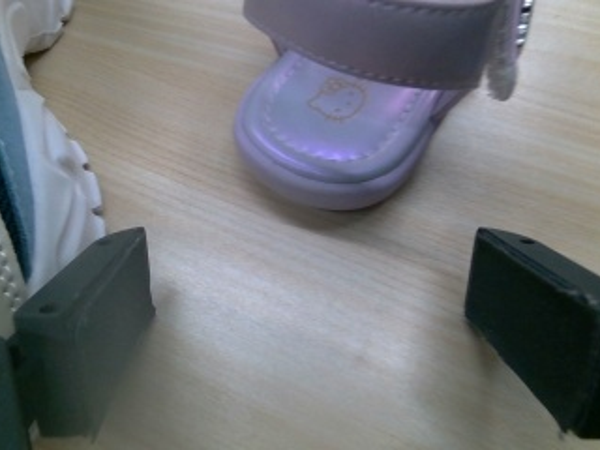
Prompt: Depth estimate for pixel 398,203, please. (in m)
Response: 0.122 m

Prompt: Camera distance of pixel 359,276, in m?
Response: 0.111 m

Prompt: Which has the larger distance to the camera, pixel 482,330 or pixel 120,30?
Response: pixel 120,30

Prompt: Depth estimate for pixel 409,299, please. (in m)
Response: 0.109 m

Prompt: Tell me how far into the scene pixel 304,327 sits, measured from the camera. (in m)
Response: 0.103 m

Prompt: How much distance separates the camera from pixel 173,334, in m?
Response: 0.100 m

